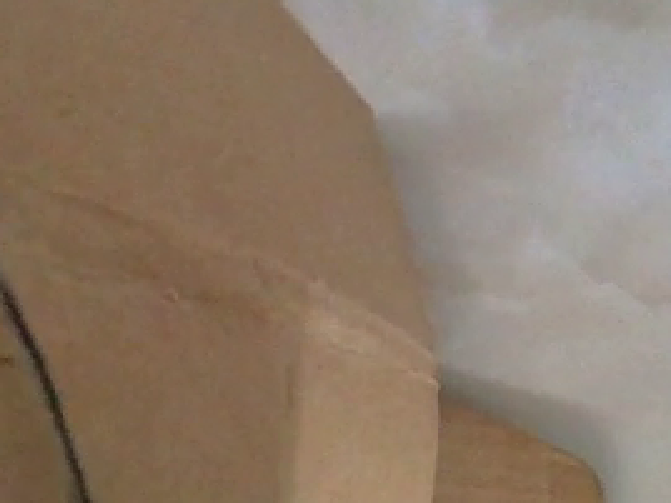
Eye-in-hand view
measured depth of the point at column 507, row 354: 19.1cm.
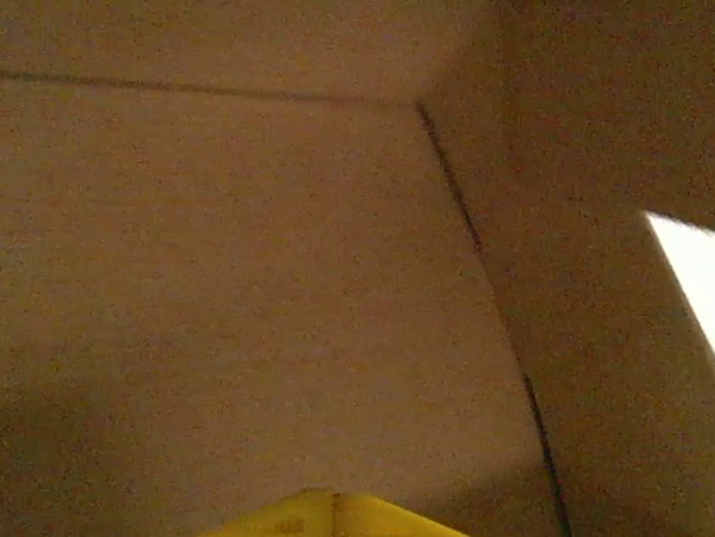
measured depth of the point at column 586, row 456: 16.9cm.
